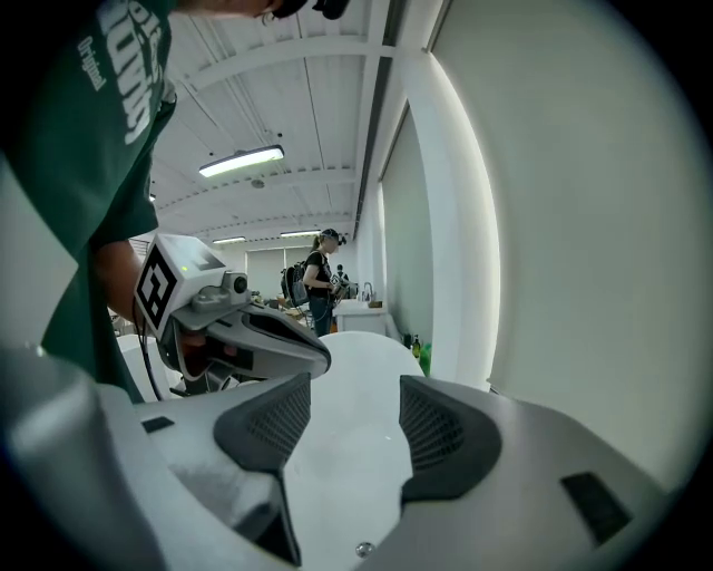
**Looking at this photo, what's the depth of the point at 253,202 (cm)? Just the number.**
275.9

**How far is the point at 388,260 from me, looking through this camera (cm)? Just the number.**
200.3

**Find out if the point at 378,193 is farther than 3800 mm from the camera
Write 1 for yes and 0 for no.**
0

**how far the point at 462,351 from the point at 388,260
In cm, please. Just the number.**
160.8

